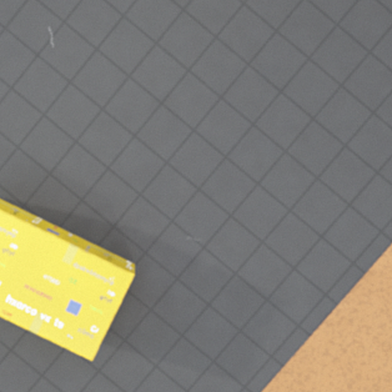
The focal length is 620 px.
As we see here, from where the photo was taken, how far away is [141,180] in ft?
1.040

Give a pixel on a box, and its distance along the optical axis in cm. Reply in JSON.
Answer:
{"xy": [37, 276], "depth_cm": 28.4}

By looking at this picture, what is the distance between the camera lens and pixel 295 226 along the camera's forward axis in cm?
32.6

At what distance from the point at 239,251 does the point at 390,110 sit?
10.4cm

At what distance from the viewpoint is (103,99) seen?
0.313 meters

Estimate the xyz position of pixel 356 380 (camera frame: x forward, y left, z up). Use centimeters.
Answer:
(100.2, -24.9, -28.8)

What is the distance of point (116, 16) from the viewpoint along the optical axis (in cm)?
31.1

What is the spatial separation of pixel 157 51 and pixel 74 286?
12.5cm

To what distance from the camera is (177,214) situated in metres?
0.320

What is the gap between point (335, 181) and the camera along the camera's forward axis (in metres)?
0.326

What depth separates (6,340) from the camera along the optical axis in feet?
1.034

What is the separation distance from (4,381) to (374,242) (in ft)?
0.675

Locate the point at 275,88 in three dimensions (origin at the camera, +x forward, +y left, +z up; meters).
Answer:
(0.321, -0.039, 0.054)

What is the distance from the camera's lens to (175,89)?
31.6 centimetres
